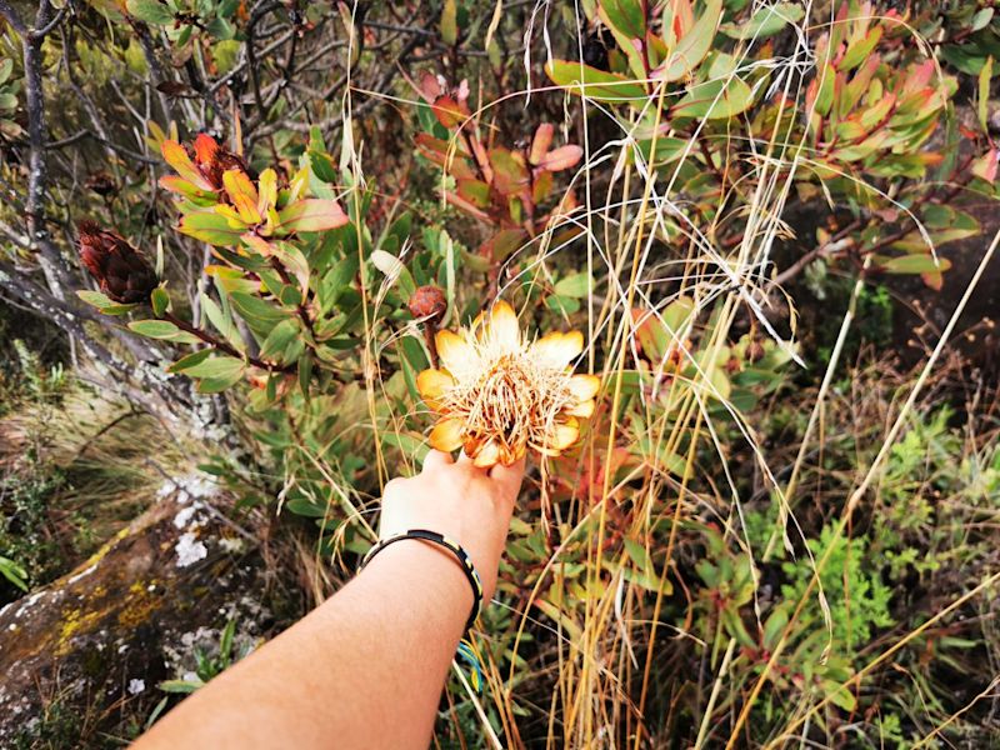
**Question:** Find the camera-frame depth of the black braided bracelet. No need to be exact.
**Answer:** 44 centimetres.

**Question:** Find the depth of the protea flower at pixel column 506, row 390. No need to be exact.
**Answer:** 50 centimetres.

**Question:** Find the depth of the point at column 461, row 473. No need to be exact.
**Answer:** 50 centimetres.

